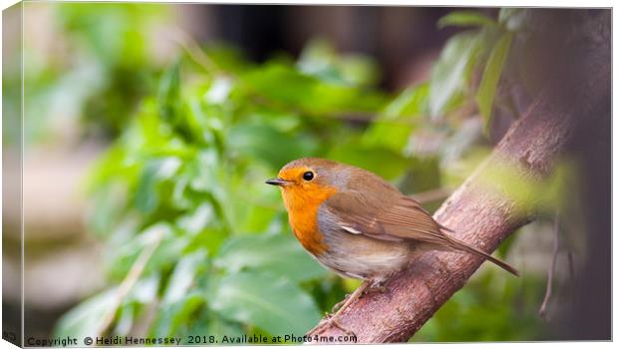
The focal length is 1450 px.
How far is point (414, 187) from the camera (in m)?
0.82
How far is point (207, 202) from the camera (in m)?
0.82
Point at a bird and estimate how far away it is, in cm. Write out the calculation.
Location: (360, 221)
Opposite edges: (266, 181), (517, 275)
Apparent size = √((517 - 266)² + (275 - 181)²) = 268 px
True size ≈ 13.5 cm
Distance from the camera = focal length · true size / apparent size = 1450 · 13.5 / 268 = 73.0 cm
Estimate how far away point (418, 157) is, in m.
0.87
